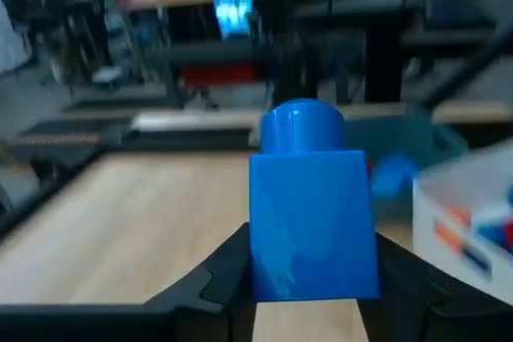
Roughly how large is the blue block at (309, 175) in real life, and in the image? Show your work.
Real span ~ 5.6 cm
Edge pixels: (305, 98), (316, 300)
Apparent span = sqrt((316 - 305)**2 + (300 - 98)**2) = 202 px
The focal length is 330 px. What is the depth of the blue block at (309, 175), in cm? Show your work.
Depth = focal length * real span / apparent span = 330 * 5.6 / 202 = 9.1 cm
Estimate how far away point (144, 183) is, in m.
0.511
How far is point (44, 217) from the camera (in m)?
0.461
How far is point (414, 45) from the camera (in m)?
0.797
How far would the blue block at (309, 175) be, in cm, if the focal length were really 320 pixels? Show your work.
Depth = focal length * real span / apparent span = 320 * 5.6 / 202 = 8.9 cm
